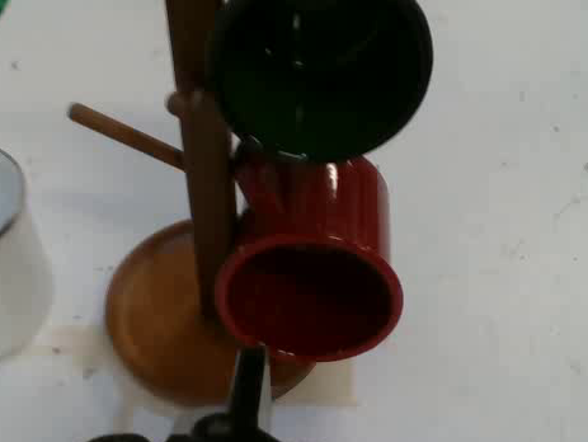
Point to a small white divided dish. There isn't a small white divided dish in this view.
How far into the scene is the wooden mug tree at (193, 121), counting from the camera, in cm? Around 36.3 centimeters.
